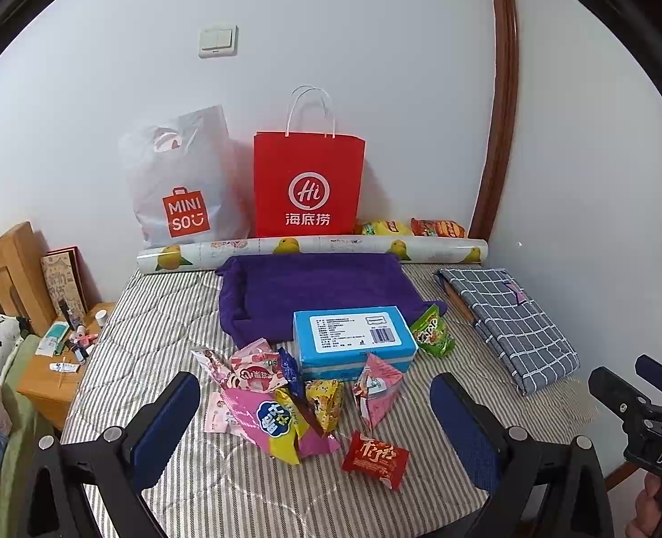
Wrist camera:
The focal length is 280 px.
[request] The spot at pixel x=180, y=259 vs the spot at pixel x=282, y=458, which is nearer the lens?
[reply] spot at pixel x=282, y=458
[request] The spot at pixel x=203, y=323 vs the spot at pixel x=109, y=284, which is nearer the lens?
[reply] spot at pixel x=203, y=323
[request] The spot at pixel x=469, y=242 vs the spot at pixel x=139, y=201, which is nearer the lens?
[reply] spot at pixel x=139, y=201
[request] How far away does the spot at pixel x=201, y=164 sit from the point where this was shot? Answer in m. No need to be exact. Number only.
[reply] 0.45
